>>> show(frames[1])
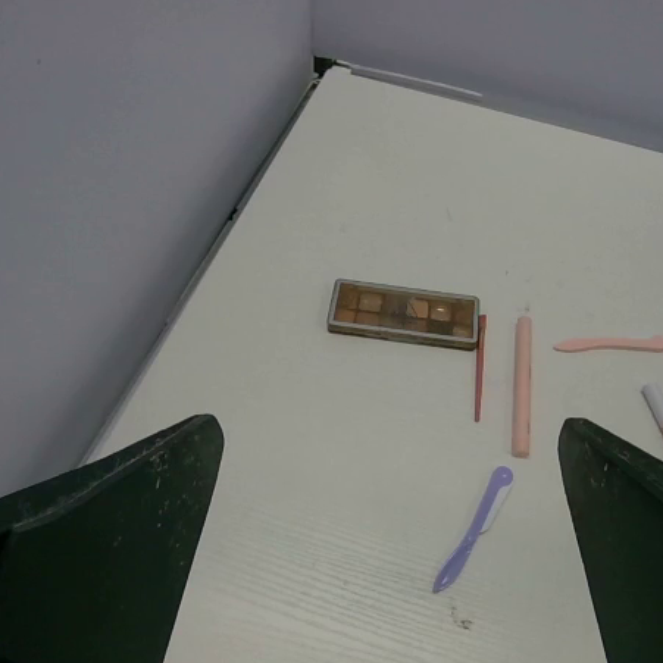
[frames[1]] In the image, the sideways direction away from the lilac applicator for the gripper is left.
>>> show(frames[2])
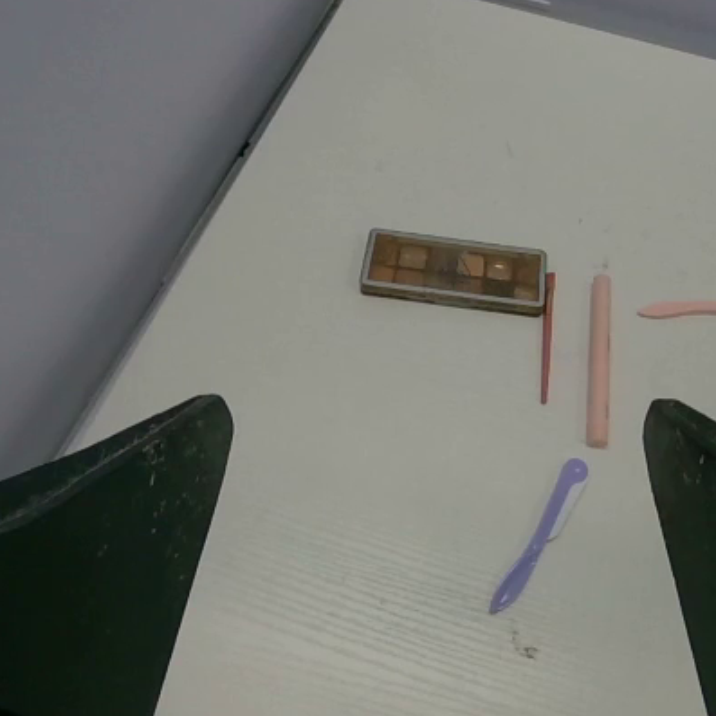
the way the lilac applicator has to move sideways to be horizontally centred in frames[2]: left.
